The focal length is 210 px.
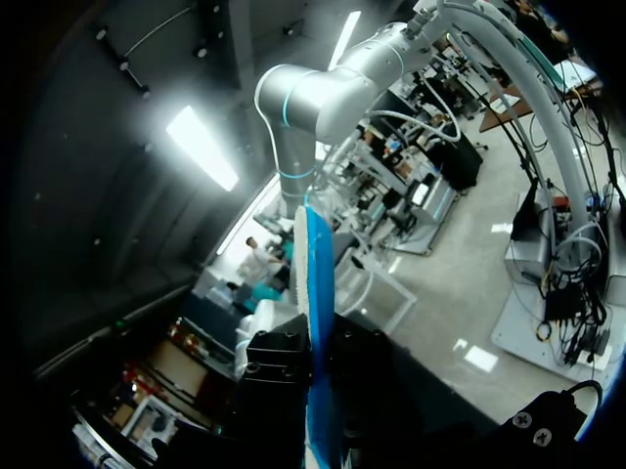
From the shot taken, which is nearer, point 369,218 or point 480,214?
point 480,214

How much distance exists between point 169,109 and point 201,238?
13.432 ft

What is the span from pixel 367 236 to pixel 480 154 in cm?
207.6

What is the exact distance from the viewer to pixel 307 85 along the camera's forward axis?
24.7 centimetres

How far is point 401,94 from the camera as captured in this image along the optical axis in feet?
12.216

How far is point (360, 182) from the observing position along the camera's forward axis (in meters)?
3.922

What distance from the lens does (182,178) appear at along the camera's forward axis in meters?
2.831

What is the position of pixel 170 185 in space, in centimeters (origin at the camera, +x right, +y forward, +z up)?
(-241.7, 265.2, 89.9)

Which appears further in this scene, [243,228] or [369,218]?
[243,228]

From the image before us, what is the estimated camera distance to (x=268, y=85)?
26.1cm

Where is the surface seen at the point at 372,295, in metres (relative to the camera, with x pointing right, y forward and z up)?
(0.531, 1.976, -0.554)

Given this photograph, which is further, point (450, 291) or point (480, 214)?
point (480, 214)

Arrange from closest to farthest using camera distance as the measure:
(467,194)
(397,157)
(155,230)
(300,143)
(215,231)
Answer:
(300,143), (467,194), (397,157), (155,230), (215,231)

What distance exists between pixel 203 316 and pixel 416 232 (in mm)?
2226

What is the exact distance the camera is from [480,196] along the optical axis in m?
1.388

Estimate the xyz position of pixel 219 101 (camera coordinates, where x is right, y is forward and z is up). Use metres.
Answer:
(-1.348, 2.096, 1.888)

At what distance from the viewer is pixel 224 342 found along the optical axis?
164.6 centimetres

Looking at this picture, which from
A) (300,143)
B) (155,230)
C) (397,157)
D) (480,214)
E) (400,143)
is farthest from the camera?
(155,230)

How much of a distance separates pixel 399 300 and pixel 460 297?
1.895 ft

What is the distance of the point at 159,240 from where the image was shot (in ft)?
11.046

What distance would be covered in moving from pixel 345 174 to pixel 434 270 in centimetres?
272.3

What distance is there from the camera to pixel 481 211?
4.264 feet

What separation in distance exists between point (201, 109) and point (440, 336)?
3343 mm
